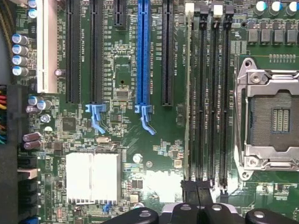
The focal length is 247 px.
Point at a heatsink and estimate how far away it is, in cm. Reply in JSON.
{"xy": [92, 175], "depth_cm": 20.5}
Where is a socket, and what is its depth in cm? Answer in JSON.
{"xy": [281, 120], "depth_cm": 20.5}
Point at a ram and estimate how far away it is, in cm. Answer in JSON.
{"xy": [188, 97], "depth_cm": 20.6}
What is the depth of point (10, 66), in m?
0.214
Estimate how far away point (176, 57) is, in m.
0.209
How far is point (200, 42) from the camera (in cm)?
20.5
